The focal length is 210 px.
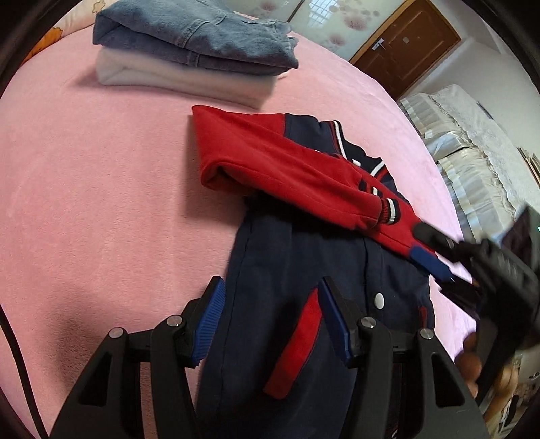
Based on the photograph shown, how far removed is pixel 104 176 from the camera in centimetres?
11.1

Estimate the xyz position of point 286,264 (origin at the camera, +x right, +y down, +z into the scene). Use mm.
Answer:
(11, 24, 146)

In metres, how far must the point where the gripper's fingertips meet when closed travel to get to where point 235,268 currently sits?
0.024

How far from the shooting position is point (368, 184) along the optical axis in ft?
0.710

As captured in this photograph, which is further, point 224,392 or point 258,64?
point 258,64

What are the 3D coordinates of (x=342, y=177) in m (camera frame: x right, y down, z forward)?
(0.071, -0.051, 0.191)

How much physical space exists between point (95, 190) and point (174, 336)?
0.116m

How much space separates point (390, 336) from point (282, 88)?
0.361 m

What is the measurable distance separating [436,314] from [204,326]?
1.120ft

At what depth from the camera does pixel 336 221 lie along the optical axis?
164 mm

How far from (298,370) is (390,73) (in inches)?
126.79

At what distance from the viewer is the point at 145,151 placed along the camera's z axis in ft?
0.442

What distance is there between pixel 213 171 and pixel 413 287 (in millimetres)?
256

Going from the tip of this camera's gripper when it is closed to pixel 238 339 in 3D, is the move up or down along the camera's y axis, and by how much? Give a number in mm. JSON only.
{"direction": "down", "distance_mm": 30}

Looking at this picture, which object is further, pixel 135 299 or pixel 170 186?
pixel 170 186

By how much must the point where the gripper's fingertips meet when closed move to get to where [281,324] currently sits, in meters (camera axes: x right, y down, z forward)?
(0.008, 0.027, -0.004)

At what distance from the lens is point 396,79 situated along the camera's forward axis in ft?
6.191

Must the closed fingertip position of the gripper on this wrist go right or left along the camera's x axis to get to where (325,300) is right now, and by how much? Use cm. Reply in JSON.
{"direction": "right", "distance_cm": 2.9}

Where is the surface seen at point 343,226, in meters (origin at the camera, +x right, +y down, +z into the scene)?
(0.062, -0.003, 0.169)

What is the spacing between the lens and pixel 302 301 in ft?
0.458

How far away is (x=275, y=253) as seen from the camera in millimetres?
142

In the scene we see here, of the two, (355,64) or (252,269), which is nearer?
(252,269)

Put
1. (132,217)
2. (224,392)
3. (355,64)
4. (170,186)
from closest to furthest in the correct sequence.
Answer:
(224,392) → (132,217) → (170,186) → (355,64)

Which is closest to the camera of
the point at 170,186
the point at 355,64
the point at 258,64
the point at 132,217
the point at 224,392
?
the point at 224,392

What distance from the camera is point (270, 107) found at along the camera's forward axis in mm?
242

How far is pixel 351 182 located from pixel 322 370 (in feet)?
0.569

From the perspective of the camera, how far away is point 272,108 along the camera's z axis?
0.242 meters
